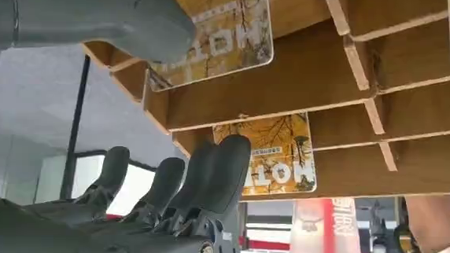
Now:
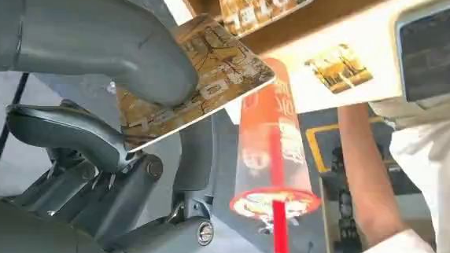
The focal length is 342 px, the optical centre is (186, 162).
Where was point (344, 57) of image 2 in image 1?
hidden
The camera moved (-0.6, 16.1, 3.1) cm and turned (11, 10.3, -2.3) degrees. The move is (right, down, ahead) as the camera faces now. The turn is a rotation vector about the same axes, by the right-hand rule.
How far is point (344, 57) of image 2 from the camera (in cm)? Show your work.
Match in image 1: hidden, so can't triangulate
Depth: about 41.6 cm
